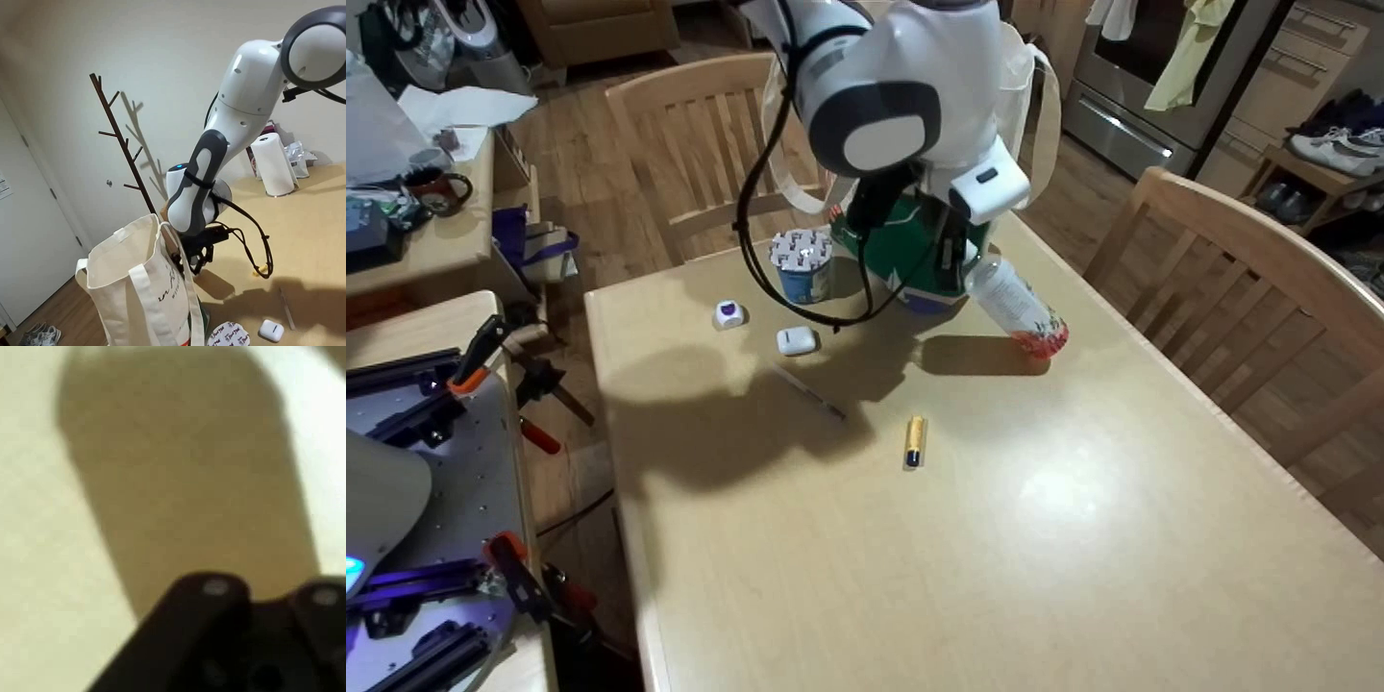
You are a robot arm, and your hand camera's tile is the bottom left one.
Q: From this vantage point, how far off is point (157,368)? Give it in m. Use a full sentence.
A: The depth of point (157,368) is 0.252 meters.
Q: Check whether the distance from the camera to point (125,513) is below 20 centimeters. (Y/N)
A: N
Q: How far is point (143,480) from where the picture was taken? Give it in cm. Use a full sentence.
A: The estimated depth of point (143,480) from the camera is 27.2 centimeters.
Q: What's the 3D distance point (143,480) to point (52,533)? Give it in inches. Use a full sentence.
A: The estimated distance from point (52,533) to point (143,480) is 1.5 inches.
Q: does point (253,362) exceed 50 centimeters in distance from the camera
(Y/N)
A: N
